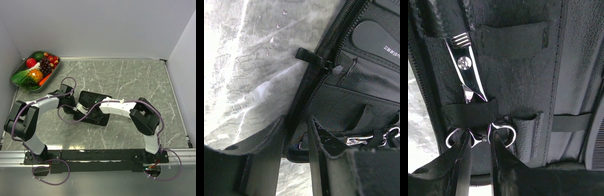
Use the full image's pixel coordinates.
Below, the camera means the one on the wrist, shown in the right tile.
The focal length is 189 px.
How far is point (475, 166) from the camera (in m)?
0.172
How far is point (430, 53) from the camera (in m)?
0.109
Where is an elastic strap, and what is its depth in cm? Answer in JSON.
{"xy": [469, 114], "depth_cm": 13.1}
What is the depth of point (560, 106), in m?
0.143
